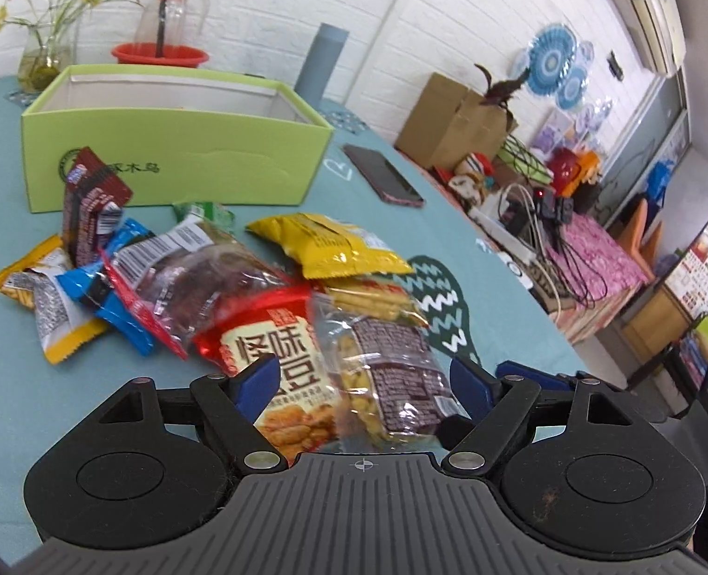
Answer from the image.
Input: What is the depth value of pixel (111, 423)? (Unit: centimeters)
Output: approximately 6.2 centimeters
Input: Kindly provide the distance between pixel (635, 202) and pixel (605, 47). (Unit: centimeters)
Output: approximately 179.2 centimeters
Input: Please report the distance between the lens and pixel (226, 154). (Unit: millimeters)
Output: approximately 266 millimeters
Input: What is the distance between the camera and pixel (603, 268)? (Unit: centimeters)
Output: approximately 113.1 centimeters
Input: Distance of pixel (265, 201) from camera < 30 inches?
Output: yes
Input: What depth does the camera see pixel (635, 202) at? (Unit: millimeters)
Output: approximately 2128 millimeters
